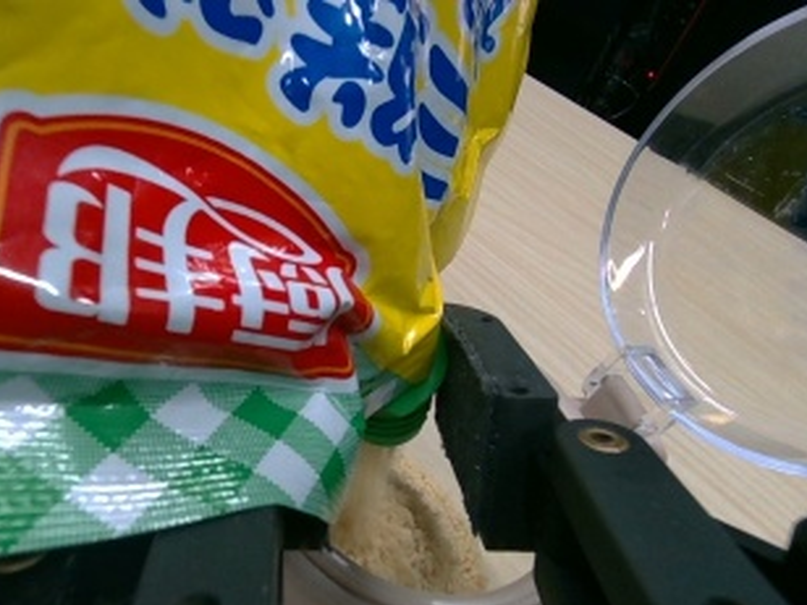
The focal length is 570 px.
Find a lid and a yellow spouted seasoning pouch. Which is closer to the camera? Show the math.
Lid: at (748, 242), depth ≈ 11.7 cm
Yellow spouted seasoning pouch: at (127, 197), depth ≈ 5.8 cm
Depths: 5.8 < 11.7
Closer to the camera: yellow spouted seasoning pouch
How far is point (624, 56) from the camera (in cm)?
172.3
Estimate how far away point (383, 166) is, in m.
0.072
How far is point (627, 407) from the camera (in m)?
0.120
